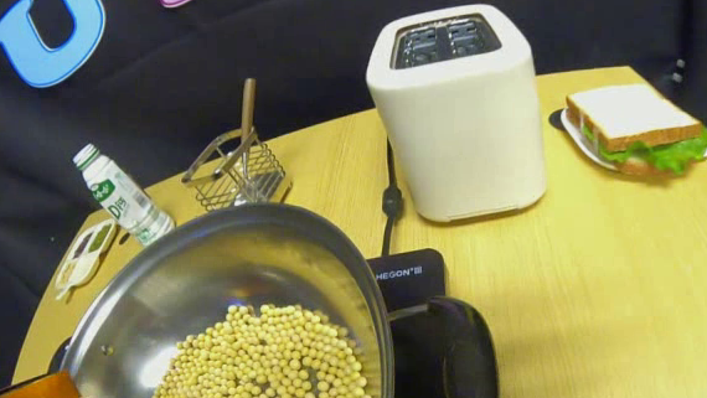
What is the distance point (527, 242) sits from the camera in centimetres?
31.8

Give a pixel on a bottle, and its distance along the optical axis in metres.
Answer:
(119, 195), 0.531 metres

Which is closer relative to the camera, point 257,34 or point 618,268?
point 618,268

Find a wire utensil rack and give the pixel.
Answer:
(237, 166)

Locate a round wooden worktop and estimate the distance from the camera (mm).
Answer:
[658,298], 222 mm

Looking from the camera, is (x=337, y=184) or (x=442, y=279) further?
(x=337, y=184)

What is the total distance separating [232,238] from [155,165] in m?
0.73

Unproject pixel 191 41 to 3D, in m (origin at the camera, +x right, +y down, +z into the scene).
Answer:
(-0.339, -0.365, 0.700)

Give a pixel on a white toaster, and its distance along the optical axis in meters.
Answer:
[455,117], 0.283 meters

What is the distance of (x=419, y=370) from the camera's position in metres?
0.22

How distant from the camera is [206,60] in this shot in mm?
731

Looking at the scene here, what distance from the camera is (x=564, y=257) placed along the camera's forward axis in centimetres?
29.0

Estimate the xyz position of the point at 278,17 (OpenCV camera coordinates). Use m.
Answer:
(-0.160, -0.395, 0.687)

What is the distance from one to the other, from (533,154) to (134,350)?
0.38 metres

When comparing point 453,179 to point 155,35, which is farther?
point 155,35

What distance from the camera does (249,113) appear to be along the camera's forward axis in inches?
19.74

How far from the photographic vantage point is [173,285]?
0.30 meters

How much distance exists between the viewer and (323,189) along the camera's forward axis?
20.48 inches

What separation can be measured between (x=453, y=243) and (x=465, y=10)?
30.1cm

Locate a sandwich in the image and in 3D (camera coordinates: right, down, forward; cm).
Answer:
(638, 129), at (25.4, -8.5, 29.5)

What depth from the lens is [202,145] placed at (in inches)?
33.93

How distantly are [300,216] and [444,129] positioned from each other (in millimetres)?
132
